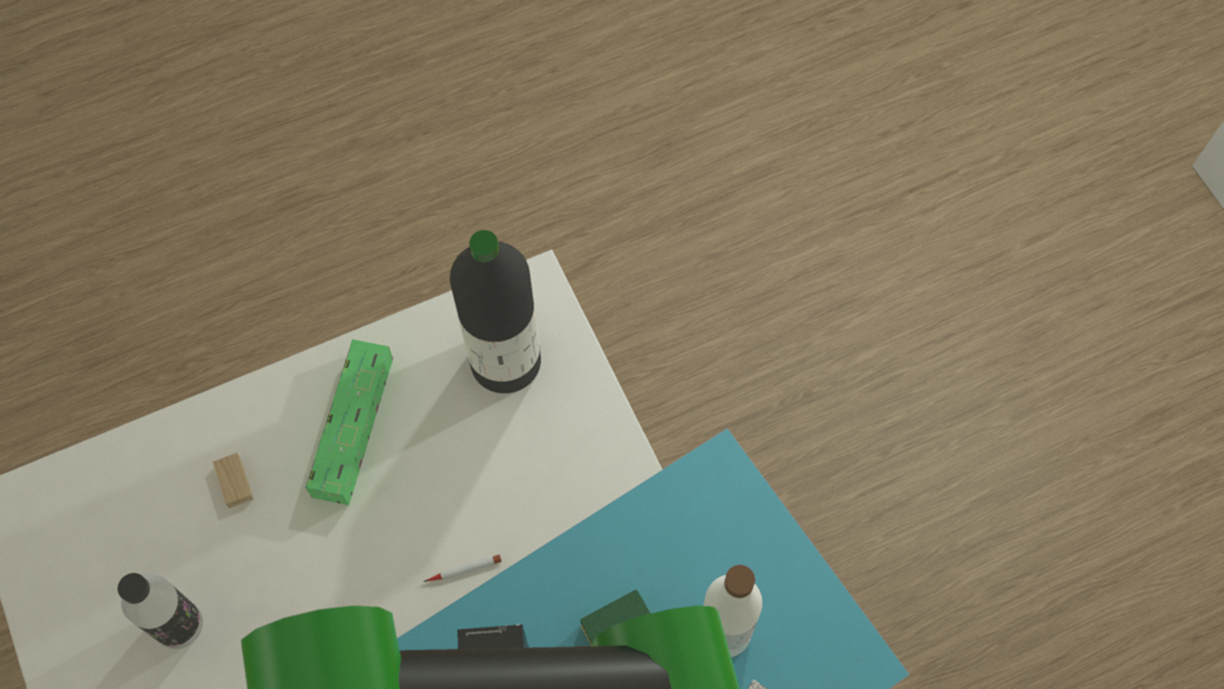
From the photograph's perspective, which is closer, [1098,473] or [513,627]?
[513,627]

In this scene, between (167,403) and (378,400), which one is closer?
(378,400)

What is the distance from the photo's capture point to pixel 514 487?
1714 mm

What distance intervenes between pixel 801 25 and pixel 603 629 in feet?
5.064

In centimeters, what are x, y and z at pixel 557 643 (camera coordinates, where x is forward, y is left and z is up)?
(163.8, 6.2, -34.0)

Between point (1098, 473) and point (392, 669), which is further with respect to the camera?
point (1098, 473)

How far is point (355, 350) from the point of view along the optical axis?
174.4cm

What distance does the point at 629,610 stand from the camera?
5.332ft

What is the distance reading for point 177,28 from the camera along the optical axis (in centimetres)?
279.2

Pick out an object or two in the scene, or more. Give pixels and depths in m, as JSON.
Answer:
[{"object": "bottle", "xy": [497, 313], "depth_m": 1.554}]

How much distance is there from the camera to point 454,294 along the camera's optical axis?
1.559 metres

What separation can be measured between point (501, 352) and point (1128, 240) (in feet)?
4.686

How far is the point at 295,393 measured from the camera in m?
1.765

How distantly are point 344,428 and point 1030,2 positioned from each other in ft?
5.756

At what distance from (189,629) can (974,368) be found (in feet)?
4.714

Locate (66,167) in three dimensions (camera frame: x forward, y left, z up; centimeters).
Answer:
(266.7, 101.1, 32.8)

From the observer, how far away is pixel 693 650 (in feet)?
3.183

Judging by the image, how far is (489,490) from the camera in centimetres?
171.2
